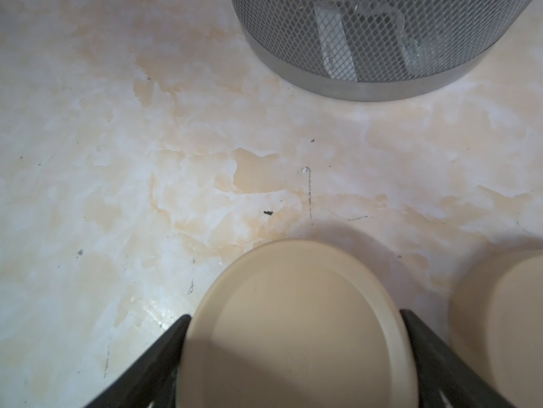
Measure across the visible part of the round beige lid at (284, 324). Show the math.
Physical size ~ 7.1 cm
Opposite edges: (190, 324), (403, 324)
Size in pixels = 403 - 190 = 213 px
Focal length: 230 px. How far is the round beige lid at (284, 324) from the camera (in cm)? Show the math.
Distance = focal length * physical size / size in pixels = 230 * 7.1 / 213 = 7.7 cm
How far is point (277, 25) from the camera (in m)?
0.140
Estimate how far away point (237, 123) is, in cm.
16.4
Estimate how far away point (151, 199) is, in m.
0.150
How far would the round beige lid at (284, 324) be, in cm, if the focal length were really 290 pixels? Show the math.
Distance = focal length * physical size / size in pixels = 290 * 7.1 / 213 = 9.7 cm
